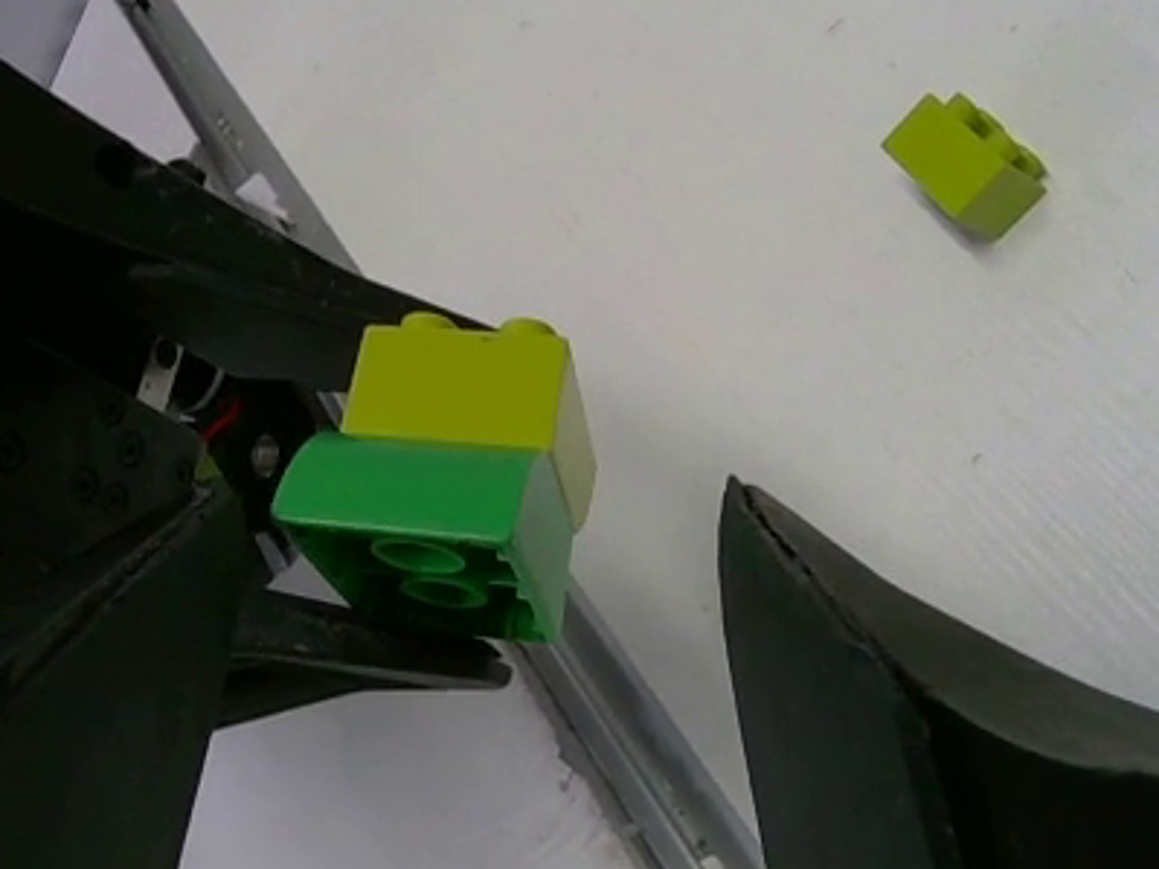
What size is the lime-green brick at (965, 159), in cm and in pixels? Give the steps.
True span ~ 4.1 cm
Opposite edges: (916, 110), (1021, 215)
Span in pixels = sqrt((1021 - 916)**2 + (215 - 110)**2) = 148 px
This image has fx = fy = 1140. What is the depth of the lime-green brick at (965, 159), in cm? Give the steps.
Depth = focal length * true span / span in pixels = 1140 * 4.1 / 148 = 31.6 cm
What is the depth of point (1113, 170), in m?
0.302
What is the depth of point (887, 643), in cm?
9.2
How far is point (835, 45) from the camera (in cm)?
36.4
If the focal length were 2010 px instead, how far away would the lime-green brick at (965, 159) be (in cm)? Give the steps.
Depth = focal length * true span / span in pixels = 2010 * 4.1 / 148 = 55.7 cm
